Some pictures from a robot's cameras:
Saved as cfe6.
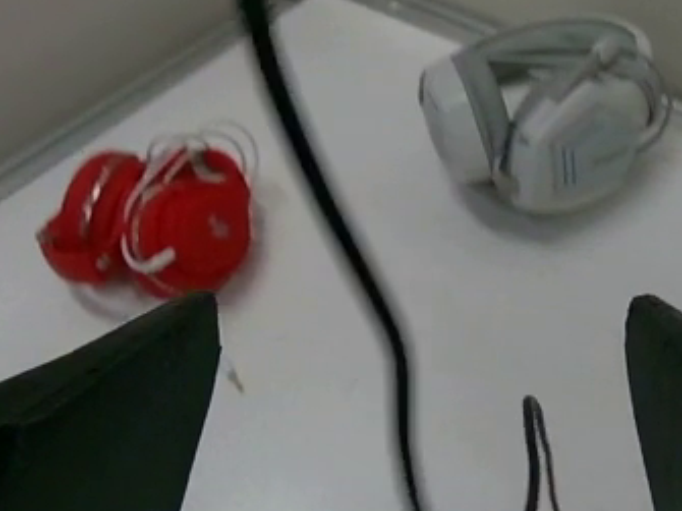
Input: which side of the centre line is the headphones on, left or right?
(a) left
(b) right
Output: b
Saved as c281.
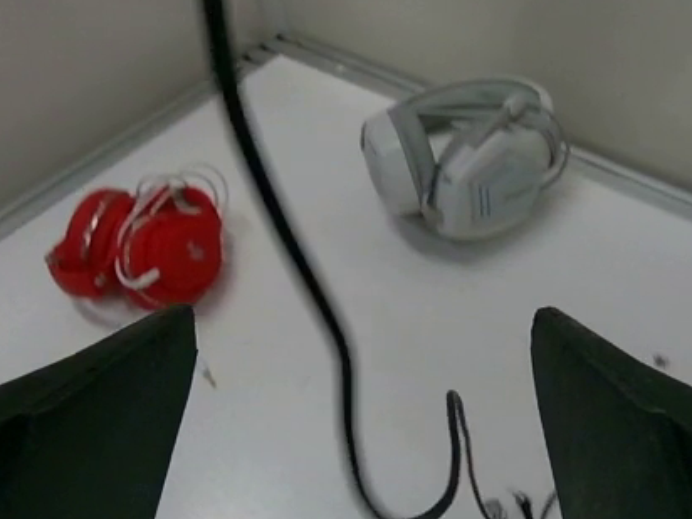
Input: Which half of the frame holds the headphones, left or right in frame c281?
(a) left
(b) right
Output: b
